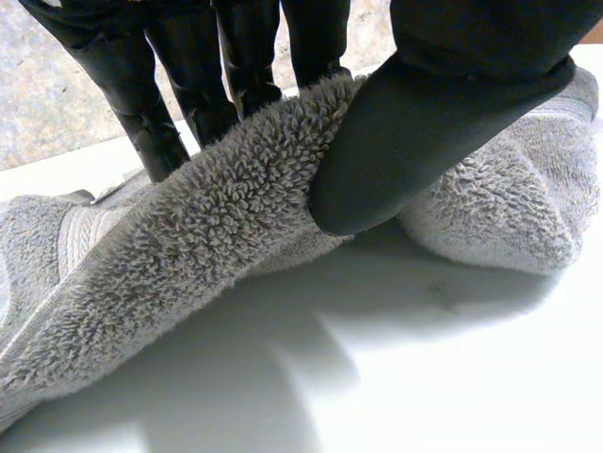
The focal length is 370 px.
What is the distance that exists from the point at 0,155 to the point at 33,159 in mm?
45

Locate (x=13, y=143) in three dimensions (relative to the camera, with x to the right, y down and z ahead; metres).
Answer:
(-0.490, -0.145, 0.622)

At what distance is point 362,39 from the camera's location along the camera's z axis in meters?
0.84

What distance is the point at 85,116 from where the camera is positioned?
65.3 cm

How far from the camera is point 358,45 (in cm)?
84.3

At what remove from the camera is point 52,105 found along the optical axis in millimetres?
625

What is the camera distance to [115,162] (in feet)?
1.88

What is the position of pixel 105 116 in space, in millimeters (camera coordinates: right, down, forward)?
(-357, -206, 668)

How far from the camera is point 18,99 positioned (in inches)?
23.71

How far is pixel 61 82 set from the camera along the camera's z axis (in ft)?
2.03

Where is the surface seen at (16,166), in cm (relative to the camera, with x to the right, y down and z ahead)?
(-49.5, -10.9, 63.4)

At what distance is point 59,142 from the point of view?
25.62 inches

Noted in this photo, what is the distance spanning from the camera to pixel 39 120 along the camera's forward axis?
0.62 meters

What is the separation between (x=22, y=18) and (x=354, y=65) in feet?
2.06
